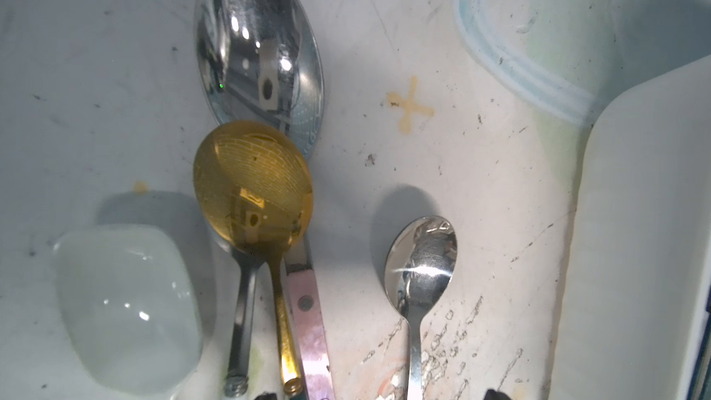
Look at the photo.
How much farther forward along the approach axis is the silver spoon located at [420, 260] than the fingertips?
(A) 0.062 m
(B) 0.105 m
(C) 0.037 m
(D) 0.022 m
C
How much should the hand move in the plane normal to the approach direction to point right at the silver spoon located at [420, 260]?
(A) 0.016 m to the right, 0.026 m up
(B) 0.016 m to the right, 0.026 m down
A
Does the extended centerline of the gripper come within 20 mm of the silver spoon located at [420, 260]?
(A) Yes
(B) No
B
